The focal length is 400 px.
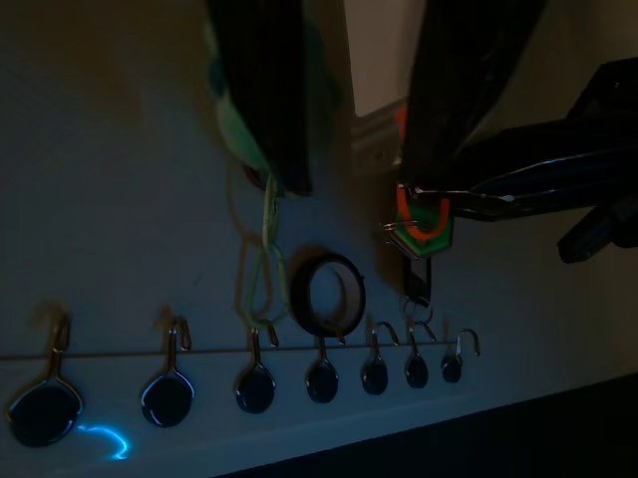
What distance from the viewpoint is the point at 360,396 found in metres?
0.251

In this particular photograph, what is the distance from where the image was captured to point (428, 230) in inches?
5.18

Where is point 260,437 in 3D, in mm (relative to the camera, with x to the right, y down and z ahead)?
(-31, 102, 206)

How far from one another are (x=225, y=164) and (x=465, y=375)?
0.250 m

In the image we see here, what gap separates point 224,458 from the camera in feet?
0.635

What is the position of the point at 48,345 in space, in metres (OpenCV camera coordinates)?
(-0.107, 0.040, 0.155)

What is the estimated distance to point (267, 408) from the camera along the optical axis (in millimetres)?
211

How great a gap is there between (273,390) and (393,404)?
0.098 m

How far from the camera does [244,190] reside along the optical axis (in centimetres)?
21.8

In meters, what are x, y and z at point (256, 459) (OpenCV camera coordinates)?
(-0.032, 0.112, 0.204)

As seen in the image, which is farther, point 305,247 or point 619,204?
point 305,247

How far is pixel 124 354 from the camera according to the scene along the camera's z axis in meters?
0.171

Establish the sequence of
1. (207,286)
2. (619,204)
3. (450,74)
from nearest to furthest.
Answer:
(450,74), (619,204), (207,286)

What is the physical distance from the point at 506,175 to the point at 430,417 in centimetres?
22.0

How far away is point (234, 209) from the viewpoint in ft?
0.701

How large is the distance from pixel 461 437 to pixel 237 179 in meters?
0.262

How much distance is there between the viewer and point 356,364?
0.826ft

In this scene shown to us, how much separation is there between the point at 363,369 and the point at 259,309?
3.39 inches

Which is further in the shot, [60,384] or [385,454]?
[385,454]

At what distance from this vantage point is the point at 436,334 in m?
0.303

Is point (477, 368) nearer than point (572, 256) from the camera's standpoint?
No

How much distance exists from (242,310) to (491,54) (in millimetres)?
171

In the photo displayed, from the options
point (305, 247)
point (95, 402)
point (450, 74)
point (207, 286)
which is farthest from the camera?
point (305, 247)
